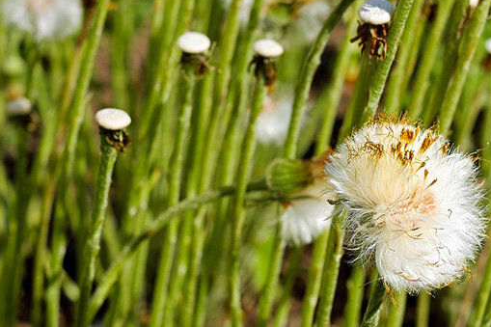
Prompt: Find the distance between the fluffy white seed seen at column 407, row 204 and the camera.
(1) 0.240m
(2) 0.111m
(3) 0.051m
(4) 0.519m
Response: 1

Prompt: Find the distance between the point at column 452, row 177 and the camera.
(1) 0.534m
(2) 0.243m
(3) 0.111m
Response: 2

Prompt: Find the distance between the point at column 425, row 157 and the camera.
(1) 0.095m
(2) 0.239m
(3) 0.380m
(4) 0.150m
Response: 2

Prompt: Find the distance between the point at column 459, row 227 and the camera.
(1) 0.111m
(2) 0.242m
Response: 2

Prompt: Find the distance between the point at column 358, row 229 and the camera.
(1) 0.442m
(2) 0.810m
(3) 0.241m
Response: 3

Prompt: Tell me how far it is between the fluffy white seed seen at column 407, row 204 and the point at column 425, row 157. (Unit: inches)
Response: 0.4in

